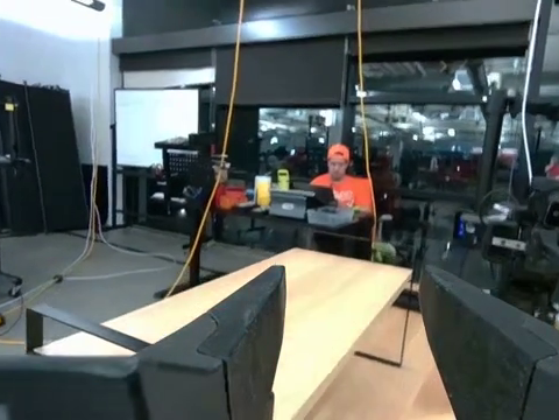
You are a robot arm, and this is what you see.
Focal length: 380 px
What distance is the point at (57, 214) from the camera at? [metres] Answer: Somewhere near 4.607 metres.
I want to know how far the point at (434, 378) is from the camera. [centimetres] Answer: I'd estimate 51.3 centimetres.
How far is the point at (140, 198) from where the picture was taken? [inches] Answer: 190.5 inches, roughly.
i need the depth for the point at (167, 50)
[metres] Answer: It's about 4.271 metres away.
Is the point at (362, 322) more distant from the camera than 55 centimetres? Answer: no
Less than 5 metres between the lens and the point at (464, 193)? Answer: yes
